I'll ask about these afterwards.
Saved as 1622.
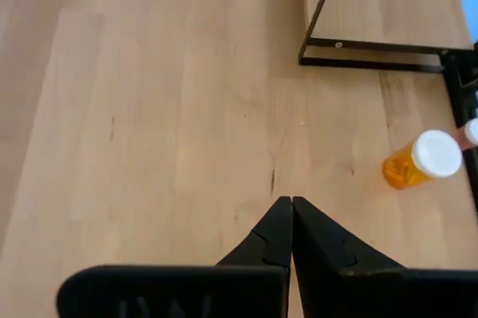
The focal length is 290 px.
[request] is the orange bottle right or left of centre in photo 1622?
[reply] right
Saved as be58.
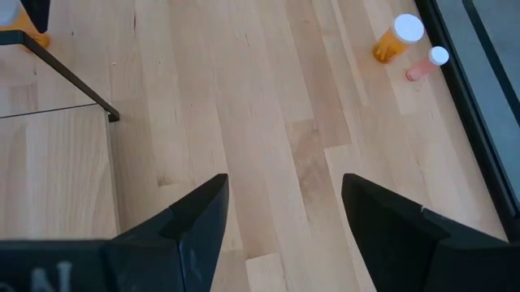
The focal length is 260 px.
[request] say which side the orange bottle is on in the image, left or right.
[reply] left
